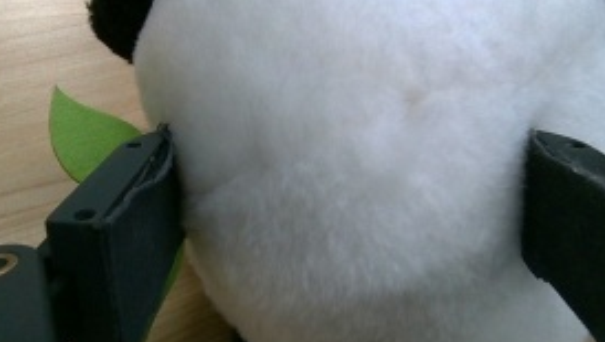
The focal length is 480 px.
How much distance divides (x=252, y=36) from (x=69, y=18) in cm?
12.8

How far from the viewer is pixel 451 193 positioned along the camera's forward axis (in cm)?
9.6

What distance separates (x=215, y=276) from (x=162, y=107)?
40 mm

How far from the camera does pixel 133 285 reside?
0.074 metres

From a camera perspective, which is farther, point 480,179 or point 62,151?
point 62,151

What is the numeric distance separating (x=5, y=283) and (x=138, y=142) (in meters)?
0.038

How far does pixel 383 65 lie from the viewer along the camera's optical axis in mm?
93

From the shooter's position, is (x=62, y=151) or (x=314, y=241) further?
(x=62, y=151)

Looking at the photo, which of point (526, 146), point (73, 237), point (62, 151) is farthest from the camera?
point (62, 151)

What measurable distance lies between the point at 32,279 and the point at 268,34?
6.1 centimetres

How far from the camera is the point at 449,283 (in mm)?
99

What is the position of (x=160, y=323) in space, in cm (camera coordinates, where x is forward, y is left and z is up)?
(13.8, 4.1, -4.3)

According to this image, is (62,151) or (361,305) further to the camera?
(62,151)

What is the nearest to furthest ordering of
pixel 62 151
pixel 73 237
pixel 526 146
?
pixel 73 237 < pixel 526 146 < pixel 62 151

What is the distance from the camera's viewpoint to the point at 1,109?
6.19 inches

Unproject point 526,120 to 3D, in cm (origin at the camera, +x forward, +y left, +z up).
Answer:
(9.8, -4.6, 1.1)

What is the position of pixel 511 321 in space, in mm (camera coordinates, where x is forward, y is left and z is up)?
(107, -46, -33)

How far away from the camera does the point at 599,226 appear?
2.80 inches

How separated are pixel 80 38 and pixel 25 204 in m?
0.075

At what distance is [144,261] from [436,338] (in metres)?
0.063

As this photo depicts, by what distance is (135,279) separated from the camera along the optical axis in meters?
0.075

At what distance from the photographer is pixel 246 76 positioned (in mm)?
98

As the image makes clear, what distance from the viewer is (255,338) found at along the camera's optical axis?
11.1cm
